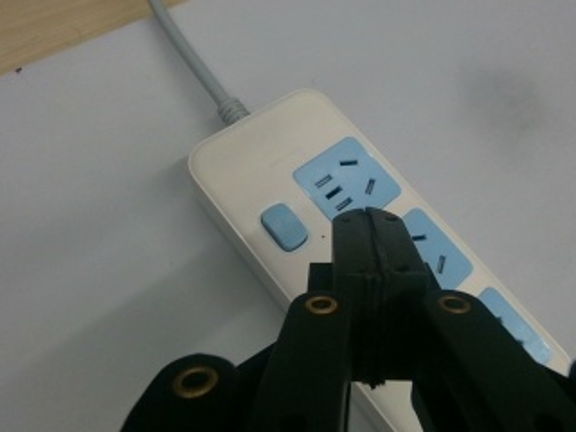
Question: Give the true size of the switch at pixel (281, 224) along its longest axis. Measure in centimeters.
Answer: Approx. 1.9 centimeters

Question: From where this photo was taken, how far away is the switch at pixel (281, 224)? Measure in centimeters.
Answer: Approx. 14.7 centimeters

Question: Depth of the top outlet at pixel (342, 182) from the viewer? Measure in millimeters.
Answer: Approx. 159 millimeters

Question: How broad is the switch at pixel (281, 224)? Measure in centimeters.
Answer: Approx. 1.3 centimeters

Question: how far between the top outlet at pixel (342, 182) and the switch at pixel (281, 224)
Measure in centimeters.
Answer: Approx. 3.1 centimeters

